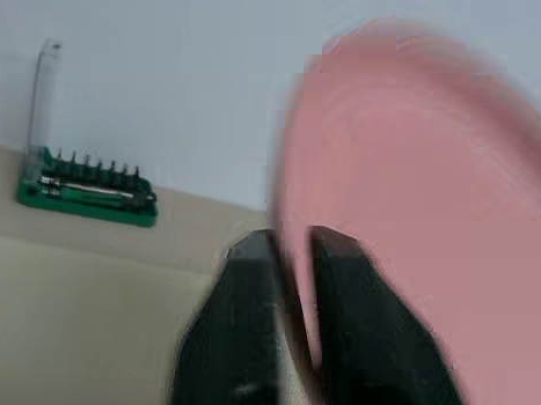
> Which of the spot at pixel x=396, y=220 or the spot at pixel x=285, y=289 is the shorter distance from the camera? Reply in plain English.
The closer one is the spot at pixel x=285, y=289.
> What depth would a depth sensor at the camera report for the spot at pixel x=341, y=318, in millimetres? Reply in plain English.
Around 69 millimetres.
> How far does the spot at pixel x=491, y=129 lie from the point of view of this shot, in millimetres? Reply in plain English.
Around 208 millimetres.
> Between the spot at pixel x=437, y=109 and the spot at pixel x=396, y=220, what's the distance, in millimetres? Reply in plain English.
I get 63 millimetres.
> delta depth the spot at pixel x=503, y=192 vs the spot at pixel x=365, y=159, in millimetres? Reply in plain English.
46 millimetres.
